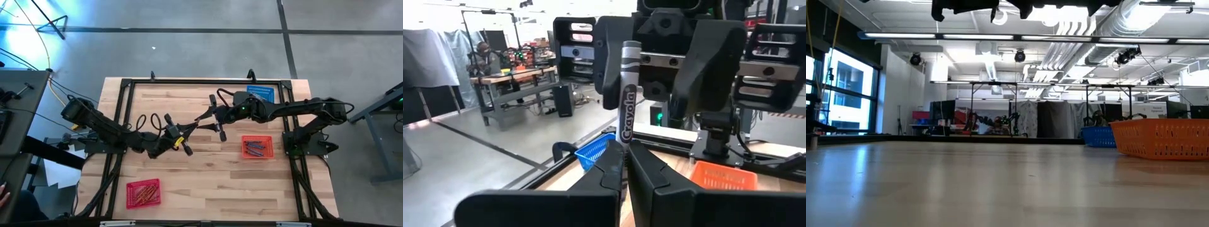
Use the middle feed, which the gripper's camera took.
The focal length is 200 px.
| the grey crayon near (629, 95) camera depth | 0.1m |
| the point at (513, 137) camera depth | 3.0m |
| the point at (561, 108) camera depth | 3.7m |
